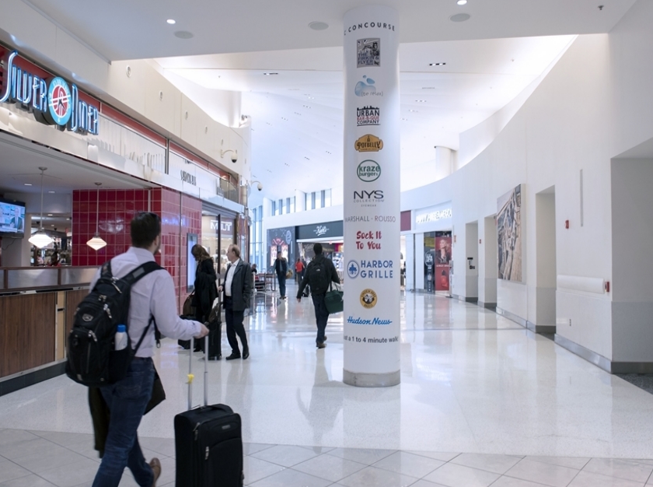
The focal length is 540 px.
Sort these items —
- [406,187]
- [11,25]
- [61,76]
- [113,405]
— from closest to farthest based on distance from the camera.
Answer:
[113,405] → [11,25] → [61,76] → [406,187]

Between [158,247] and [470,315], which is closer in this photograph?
[158,247]

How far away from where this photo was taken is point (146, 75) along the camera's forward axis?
370 inches

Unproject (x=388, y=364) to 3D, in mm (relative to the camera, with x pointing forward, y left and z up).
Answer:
(5951, -684, -1338)

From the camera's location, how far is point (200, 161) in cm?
1299

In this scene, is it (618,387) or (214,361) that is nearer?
(618,387)

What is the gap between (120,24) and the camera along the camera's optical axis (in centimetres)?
684

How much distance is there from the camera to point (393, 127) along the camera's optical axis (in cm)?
611

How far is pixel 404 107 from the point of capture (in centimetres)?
1594

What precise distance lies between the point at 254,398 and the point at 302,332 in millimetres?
4703

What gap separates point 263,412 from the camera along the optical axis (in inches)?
193

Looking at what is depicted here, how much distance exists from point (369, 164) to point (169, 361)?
389 centimetres

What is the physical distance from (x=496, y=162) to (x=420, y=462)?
1088 cm

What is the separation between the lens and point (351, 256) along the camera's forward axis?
612 centimetres

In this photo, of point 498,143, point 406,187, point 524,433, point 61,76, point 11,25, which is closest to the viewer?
point 524,433

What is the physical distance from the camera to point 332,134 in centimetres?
2074

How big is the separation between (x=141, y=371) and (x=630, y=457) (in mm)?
3435

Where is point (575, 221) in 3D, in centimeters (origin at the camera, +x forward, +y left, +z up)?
(805, -374, 33)

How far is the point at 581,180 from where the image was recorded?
308 inches

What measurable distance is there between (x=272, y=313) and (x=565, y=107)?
832 centimetres

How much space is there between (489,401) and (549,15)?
15.3 ft

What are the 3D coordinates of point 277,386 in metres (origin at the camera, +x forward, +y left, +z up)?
(5.91, 0.53, -1.57)

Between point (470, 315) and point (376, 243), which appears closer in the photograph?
point (376, 243)
